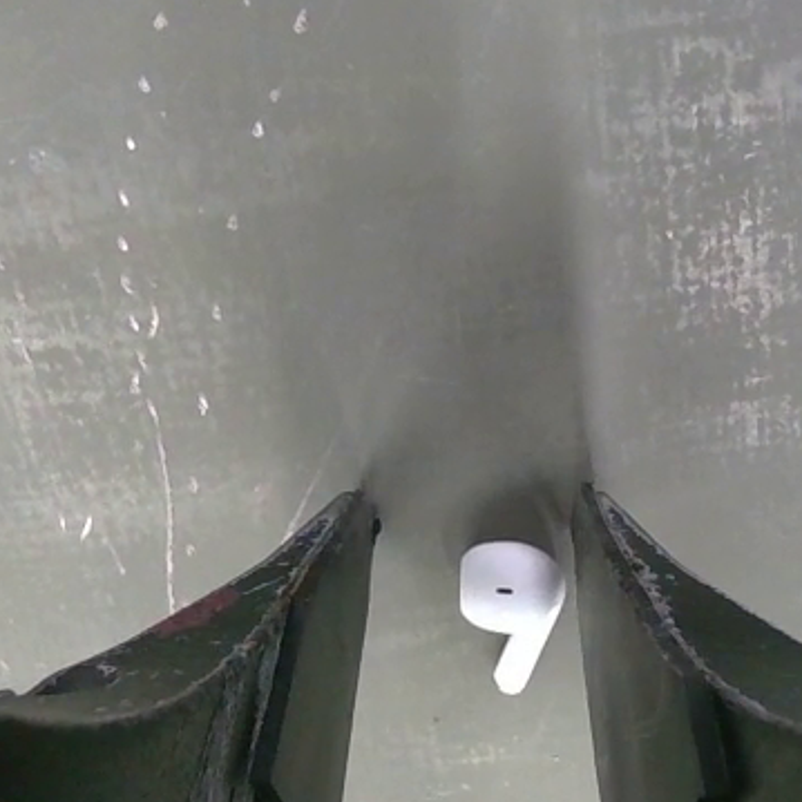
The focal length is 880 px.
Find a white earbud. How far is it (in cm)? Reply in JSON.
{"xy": [512, 586], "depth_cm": 15.1}
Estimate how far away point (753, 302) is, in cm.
13.8
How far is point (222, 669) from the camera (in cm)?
7.7
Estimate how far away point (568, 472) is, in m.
0.149
